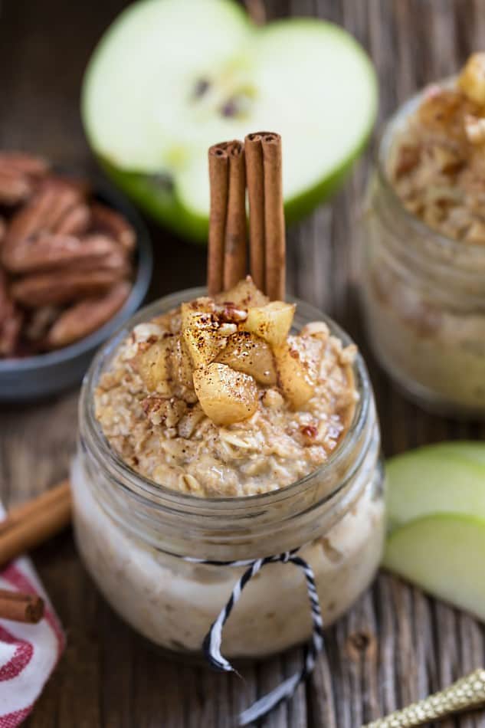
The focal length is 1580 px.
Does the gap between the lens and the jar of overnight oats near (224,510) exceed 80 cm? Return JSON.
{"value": false}
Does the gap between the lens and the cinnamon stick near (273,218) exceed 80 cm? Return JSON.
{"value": false}
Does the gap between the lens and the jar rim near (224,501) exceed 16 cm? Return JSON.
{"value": true}
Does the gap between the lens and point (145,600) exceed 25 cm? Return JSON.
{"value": true}
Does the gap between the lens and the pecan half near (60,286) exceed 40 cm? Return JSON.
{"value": true}
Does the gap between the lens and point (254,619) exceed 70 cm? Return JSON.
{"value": false}
